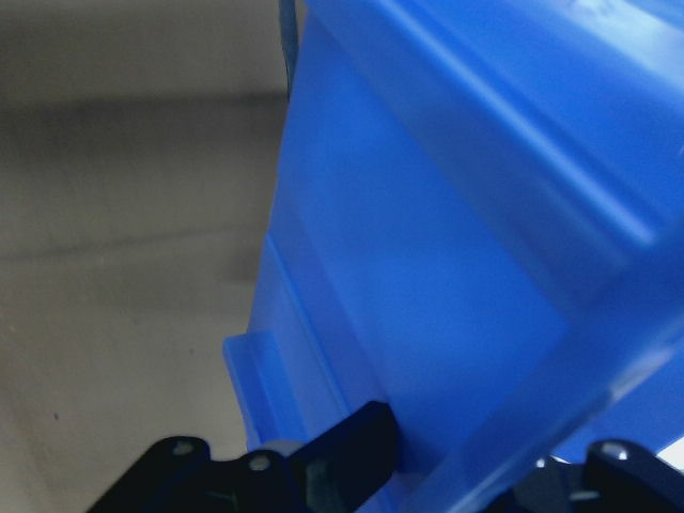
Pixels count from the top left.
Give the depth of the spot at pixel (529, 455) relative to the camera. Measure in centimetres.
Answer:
9.0 cm.
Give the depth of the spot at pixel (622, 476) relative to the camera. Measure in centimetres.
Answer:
9.9 cm.
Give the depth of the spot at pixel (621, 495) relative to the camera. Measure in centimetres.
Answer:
9.6 cm.
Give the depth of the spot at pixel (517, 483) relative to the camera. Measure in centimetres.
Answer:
9.8 cm.
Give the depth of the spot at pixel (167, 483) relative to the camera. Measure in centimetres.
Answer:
9.9 cm.
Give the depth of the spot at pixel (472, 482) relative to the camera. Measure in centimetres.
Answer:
10.3 cm.
